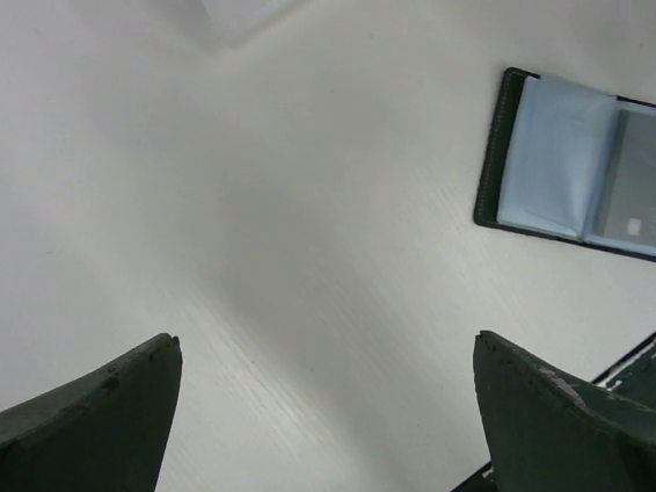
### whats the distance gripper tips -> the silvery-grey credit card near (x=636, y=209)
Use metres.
Distance from the claw tips to the silvery-grey credit card near (x=636, y=209) is estimated at 0.293 m.

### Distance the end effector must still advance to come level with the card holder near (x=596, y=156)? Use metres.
The along-axis distance from the fingertips to the card holder near (x=596, y=156) works out to 0.196 m.

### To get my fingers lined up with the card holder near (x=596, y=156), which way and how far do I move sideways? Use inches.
Seen from the wrist camera, the card holder near (x=596, y=156) is offset from the fingertips by 7.1 in to the right.

